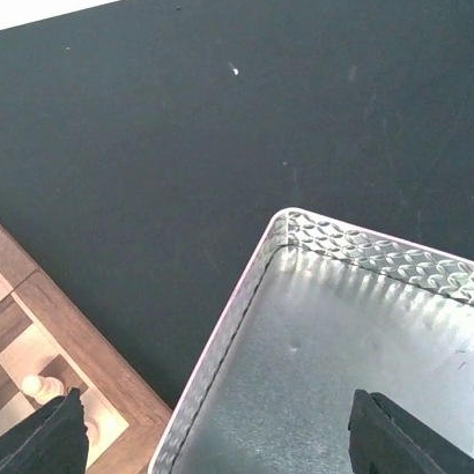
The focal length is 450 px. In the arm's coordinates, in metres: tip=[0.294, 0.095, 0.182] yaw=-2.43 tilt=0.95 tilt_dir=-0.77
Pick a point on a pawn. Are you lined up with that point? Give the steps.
Pawn: pixel (43, 389)
Spot straight below the gripper: (260, 473)
Offset right in the image: about -0.112 m
Offset up in the image: about 0.040 m
Image right, in the arm's axes = (cos(yaw), sin(yaw)) = (cos(-2.43), sin(-2.43)) = (-0.757, -0.653)
Image up, in the arm's axes = (-sin(yaw), cos(yaw)) = (0.653, -0.757)
Move = offset right * image right + offset up * image up = -0.112 * (-0.757, -0.653) + 0.040 * (0.653, -0.757) = (0.111, 0.043) m
Goal = tip + move = (0.294, 0.095) + (0.111, 0.043) = (0.405, 0.138) m
Length of the move = sqrt(0.111^2 + 0.043^2) = 0.119 m
Lined up (within 0.02 m)? 0.119 >= 0.02, so no
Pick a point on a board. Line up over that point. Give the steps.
Board: pixel (5, 325)
Spot straight below the gripper: (260, 473)
Offset right in the image: about -0.155 m
Offset up in the image: about 0.085 m
Image right, in the arm's axes = (cos(yaw), sin(yaw)) = (cos(-2.43), sin(-2.43)) = (-0.757, -0.653)
Image up, in the arm's axes = (-sin(yaw), cos(yaw)) = (0.653, -0.757)
Move = offset right * image right + offset up * image up = -0.155 * (-0.757, -0.653) + 0.085 * (0.653, -0.757) = (0.173, 0.037) m
Goal = tip + move = (0.294, 0.095) + (0.173, 0.037) = (0.467, 0.132) m
Length of the move = sqrt(0.173^2 + 0.037^2) = 0.177 m
Already lined up (within 0.02 m)? 0.177 >= 0.02, so no
